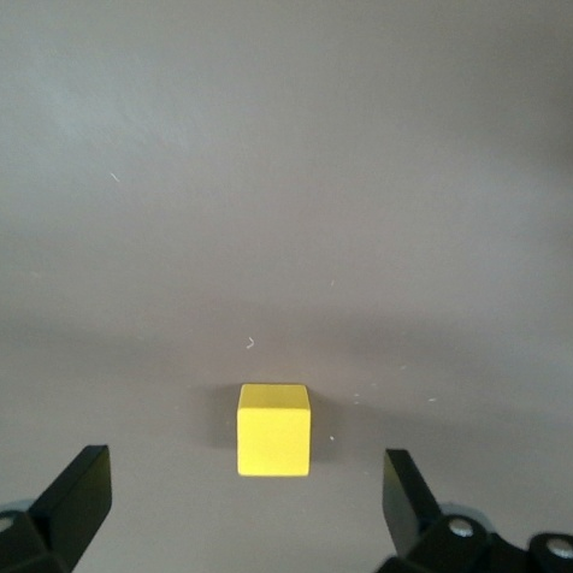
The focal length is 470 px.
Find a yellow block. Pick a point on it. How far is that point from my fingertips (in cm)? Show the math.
Where the fingertips would meet: pixel (251, 460), depth: about 16.4 cm
Yellow block: pixel (275, 409), depth: about 32.1 cm
Forward = object depth - fingertip depth = 32.1 - 16.4 = 15.7 cm
Right of the fingertips: about 0.6 cm
Down from the fingertips: about 2.2 cm
Total distance = sqrt(forward^2 + right^2 + down^2) = sqrt(15.7^2 + 0.6^2 + 2.2^2) = 15.9 cm
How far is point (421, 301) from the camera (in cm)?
34.9
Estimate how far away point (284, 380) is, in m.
0.363
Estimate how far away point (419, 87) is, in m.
0.323
